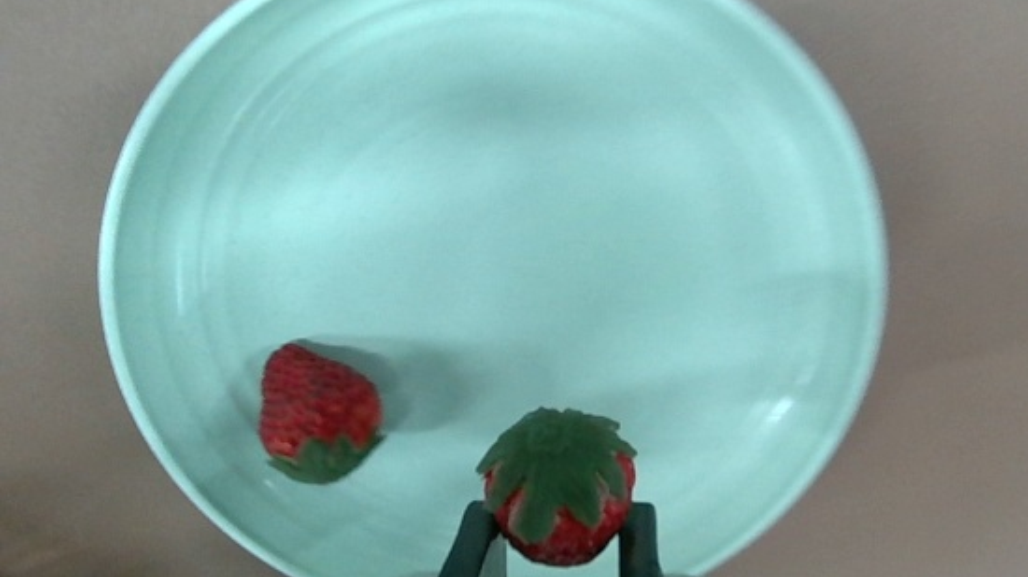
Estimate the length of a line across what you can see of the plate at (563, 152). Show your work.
True size: about 19.3 cm
Edges: (99, 288), (883, 223)
Apparent size = sqrt((883 - 99)^2 + (288 - 223)^2) = 787 px
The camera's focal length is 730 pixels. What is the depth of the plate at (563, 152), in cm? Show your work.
Depth = focal length * true size / apparent size = 730 * 19.3 / 787 = 17.9 cm
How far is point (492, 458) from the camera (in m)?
0.15
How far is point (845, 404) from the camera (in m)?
0.21
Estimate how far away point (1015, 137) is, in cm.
21.1
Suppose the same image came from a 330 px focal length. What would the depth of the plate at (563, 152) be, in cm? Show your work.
Depth = focal length * true size / apparent size = 330 * 19.3 / 787 = 8.1 cm
